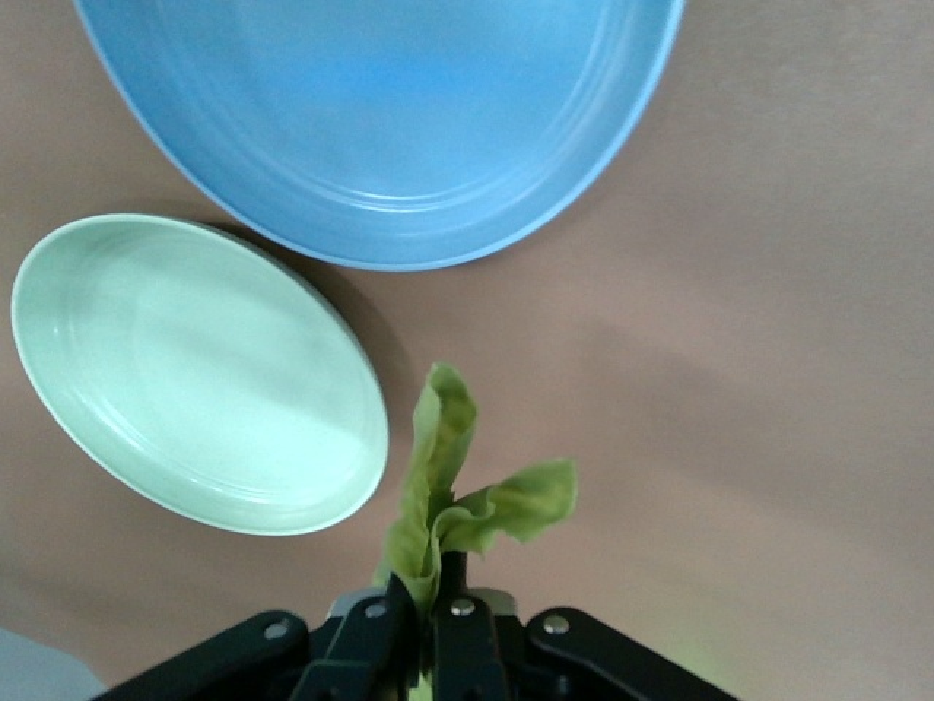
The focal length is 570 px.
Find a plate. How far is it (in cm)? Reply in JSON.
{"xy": [190, 361], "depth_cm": 29.7}
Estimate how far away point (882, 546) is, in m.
0.283
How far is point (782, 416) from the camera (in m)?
0.253
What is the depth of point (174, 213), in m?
0.257
